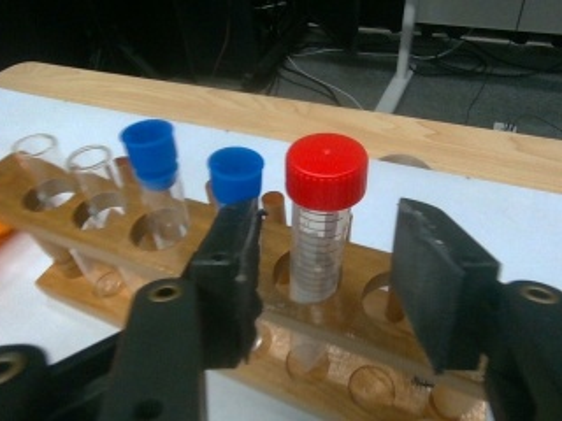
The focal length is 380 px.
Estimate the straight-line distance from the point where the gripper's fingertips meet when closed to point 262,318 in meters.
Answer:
0.04

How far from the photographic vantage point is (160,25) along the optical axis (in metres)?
1.40

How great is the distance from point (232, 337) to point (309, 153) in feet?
0.16

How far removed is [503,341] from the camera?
62 mm

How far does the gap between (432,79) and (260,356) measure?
169.3cm

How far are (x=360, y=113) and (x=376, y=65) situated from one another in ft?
5.04

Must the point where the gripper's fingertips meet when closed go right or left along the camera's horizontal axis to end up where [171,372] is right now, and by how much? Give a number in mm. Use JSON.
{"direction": "left", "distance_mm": 26}

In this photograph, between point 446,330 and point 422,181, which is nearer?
point 446,330

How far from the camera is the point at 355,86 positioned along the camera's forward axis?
164.0cm

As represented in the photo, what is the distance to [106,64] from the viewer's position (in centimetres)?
143.8

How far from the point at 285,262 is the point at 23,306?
18.8 cm

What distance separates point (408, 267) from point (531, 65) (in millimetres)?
1970

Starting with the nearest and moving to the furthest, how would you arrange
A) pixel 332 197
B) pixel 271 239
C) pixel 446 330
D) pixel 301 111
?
pixel 446 330 < pixel 332 197 < pixel 271 239 < pixel 301 111

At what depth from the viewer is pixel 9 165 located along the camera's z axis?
183 mm

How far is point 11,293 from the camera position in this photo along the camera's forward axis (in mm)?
237

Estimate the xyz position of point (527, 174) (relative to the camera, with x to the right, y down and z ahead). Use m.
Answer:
(0.197, -0.029, 0.299)

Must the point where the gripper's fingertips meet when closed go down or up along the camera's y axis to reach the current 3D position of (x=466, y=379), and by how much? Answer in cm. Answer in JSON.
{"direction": "down", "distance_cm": 3.4}

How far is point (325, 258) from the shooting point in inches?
4.33

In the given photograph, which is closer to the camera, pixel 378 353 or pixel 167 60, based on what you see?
pixel 378 353

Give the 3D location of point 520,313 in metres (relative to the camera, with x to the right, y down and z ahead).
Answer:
(0.037, 0.016, 0.058)

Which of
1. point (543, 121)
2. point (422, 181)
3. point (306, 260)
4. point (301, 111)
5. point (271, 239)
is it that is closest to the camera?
point (306, 260)

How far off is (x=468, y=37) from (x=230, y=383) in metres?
2.09

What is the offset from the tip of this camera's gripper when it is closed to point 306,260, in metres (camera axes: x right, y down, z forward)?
(-0.004, 0.008, 0.000)

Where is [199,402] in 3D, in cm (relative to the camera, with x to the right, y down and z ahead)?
(-1.0, 2.4, 4.8)

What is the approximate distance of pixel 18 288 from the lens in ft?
0.79

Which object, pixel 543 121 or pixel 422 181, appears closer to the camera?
pixel 422 181

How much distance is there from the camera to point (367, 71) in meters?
1.73
